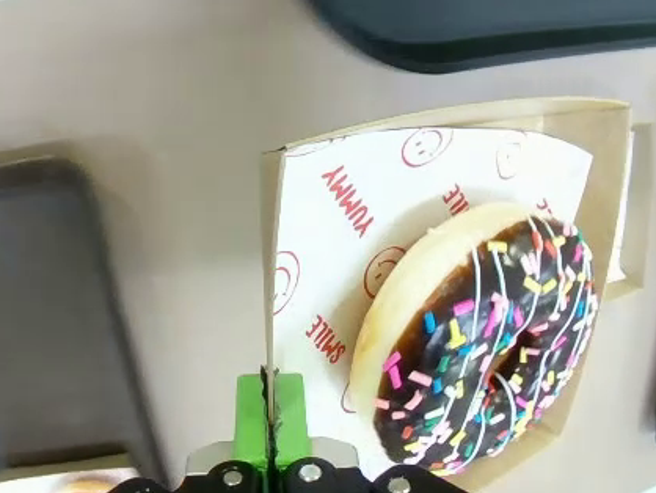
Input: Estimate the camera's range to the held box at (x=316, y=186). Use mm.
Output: 134 millimetres
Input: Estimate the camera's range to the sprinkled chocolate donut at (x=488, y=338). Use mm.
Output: 154 millimetres
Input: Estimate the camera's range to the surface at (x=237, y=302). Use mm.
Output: 393 millimetres
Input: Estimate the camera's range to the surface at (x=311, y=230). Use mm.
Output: 137 millimetres
